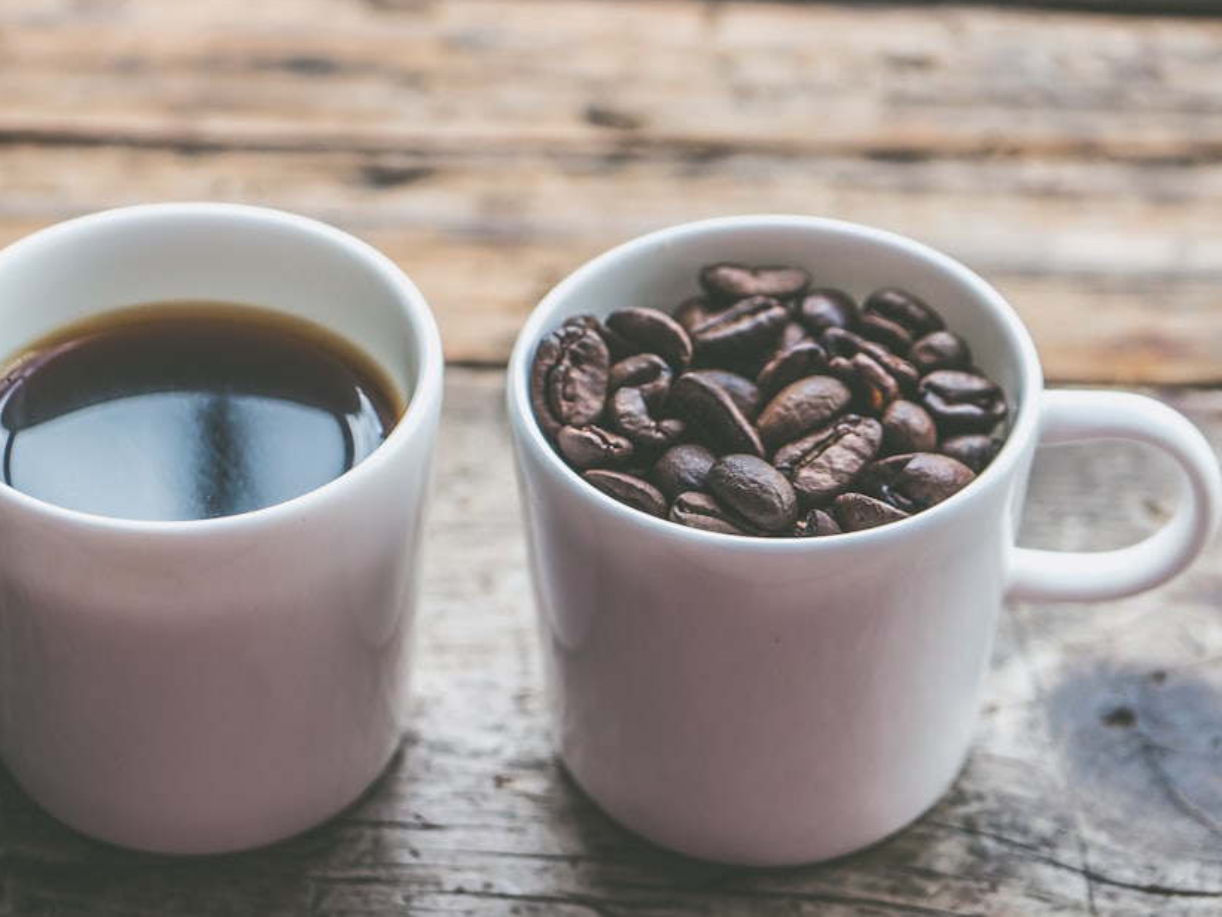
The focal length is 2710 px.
The depth at the pile of coffee beans at [770, 407] is 32.1 centimetres.
Taking its longest dimension, the dark brown coffee bean at [753, 280] measures about 1.4 centimetres.
The estimated length of the pile of coffee beans at [770, 407] is 5.7 centimetres.
